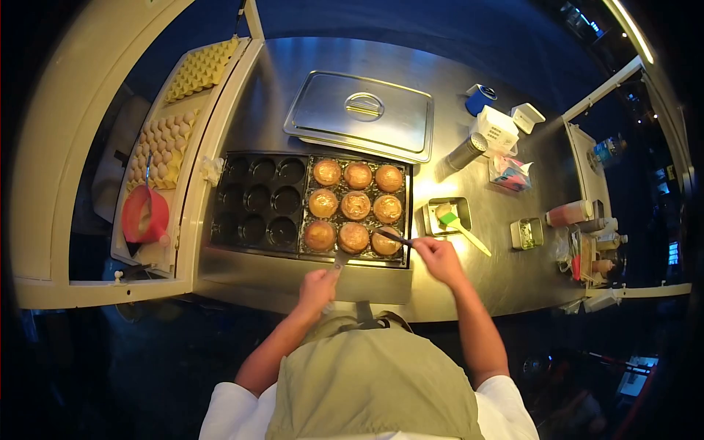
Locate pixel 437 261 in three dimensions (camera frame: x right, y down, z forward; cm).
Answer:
(16.4, 7.3, 42.3)

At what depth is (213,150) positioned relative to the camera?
60.4cm

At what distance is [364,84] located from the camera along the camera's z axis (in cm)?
62.8

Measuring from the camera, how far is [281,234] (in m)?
0.595

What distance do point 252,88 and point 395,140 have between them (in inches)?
25.58

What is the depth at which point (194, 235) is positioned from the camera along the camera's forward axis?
1.834ft

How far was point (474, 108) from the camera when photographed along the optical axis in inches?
26.34

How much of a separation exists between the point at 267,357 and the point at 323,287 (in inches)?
7.37

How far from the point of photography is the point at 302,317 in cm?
40.3

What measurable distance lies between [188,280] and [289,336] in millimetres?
399

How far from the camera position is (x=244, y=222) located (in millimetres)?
582

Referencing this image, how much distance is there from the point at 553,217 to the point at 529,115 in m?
0.443

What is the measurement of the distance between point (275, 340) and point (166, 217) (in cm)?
48.0

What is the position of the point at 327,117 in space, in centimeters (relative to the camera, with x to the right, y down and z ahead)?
(-8.3, -31.4, 60.6)

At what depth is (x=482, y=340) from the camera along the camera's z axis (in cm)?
34.3

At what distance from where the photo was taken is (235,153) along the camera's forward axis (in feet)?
2.003

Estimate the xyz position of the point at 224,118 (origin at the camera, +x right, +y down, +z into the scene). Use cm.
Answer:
(-45.7, -36.9, 62.6)
